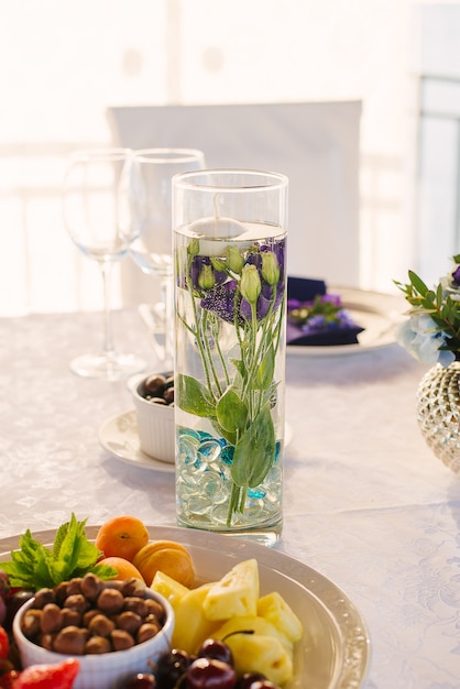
Input: how big is the glass cylinder vase at (229, 351) lengthwise
I need it in feet. Reply in plain English.
Output: I'd put the glass cylinder vase at (229, 351) at 0.9 feet.
Input: Report the longest visible dimension of the wine glass at (102, 239). I need it in feet. Reply in plain English.
Output: Looks like 0.8 feet.
Input: The decorative greenery sprig at (252, 358) less wide than 0.1 feet?
Output: No.
Input: Which thing is bigger actually, the white saucer at (129, 443) or the decorative greenery sprig at (252, 358)? Reply in plain English.
Output: The decorative greenery sprig is physically larger.
Input: Looking at this photo, is the decorative greenery sprig at (252, 358) or the white saucer at (129, 443) farther from where the picture was taken? Reply in plain English.
Output: Farther: the white saucer
Input: For my depth test, please say which of the white ceramic bowl at (154, 425) and the glass cylinder vase at (229, 351) is the farther object. Reply in plain English.
Output: It would be the white ceramic bowl.
